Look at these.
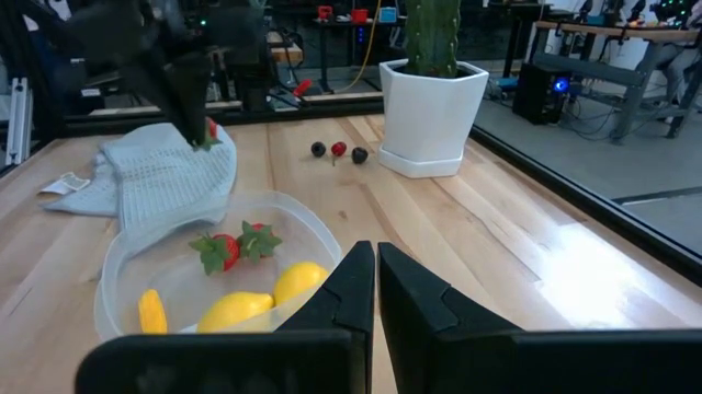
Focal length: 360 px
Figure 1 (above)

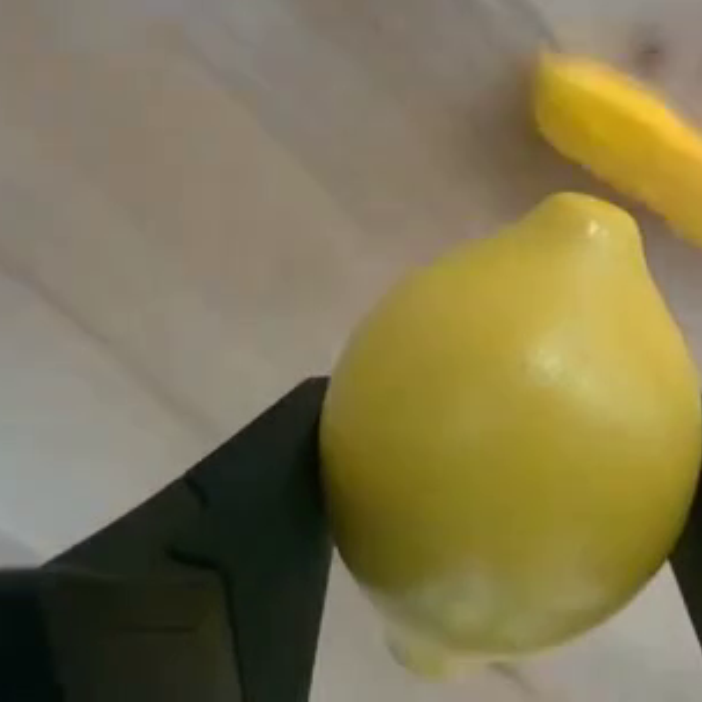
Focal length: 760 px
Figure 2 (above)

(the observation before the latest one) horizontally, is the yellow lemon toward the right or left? Left.
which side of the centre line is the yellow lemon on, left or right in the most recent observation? Right.
